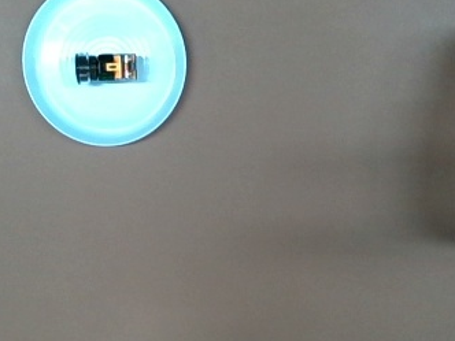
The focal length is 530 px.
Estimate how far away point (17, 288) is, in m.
0.671
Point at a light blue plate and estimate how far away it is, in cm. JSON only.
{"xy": [102, 14], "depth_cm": 59.5}
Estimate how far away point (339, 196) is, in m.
0.640
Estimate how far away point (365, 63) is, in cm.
60.9
